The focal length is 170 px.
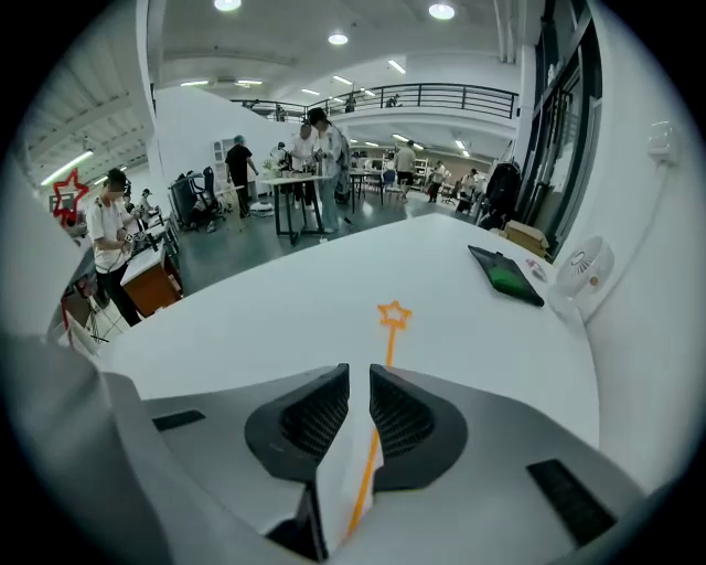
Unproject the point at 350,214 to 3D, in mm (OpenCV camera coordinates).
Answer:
(-112, -1295, 2934)

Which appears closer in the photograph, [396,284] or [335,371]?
[335,371]

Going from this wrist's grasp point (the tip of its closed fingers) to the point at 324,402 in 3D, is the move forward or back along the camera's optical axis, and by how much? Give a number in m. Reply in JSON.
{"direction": "back", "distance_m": 0.030}

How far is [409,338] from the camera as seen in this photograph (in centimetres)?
18.3

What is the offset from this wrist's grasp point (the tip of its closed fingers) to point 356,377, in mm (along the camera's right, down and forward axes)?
(7, 35, 39)

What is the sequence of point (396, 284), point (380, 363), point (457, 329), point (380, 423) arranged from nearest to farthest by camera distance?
point (380, 423) < point (380, 363) < point (457, 329) < point (396, 284)

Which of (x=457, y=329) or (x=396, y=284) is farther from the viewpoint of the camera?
(x=396, y=284)

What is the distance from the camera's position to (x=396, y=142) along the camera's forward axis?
4.04 m

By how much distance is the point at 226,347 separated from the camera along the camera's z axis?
0.16 meters

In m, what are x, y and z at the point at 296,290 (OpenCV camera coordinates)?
(-0.089, 0.009, 0.238)

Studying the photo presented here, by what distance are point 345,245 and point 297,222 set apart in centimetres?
237.1

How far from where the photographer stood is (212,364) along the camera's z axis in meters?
0.14

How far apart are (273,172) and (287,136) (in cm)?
375.4

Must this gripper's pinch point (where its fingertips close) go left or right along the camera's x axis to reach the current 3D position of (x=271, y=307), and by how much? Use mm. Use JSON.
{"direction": "left", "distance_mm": 106}

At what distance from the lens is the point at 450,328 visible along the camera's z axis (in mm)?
194

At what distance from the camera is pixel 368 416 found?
0.386 ft

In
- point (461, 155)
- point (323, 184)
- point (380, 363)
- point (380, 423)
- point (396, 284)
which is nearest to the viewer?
point (380, 423)

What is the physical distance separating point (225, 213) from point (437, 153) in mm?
5826

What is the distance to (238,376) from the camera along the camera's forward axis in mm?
132

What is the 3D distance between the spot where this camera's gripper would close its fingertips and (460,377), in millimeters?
128

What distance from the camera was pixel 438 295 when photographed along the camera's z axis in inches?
9.62

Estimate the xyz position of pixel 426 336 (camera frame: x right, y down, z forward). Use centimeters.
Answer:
(8.3, 6.1, 18.5)

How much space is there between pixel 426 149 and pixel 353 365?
588.7 centimetres

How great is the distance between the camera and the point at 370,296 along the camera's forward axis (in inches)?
9.29

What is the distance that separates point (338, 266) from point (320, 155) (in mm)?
1968

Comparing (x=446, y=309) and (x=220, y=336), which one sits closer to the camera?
(x=220, y=336)

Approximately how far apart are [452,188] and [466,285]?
5.44 meters
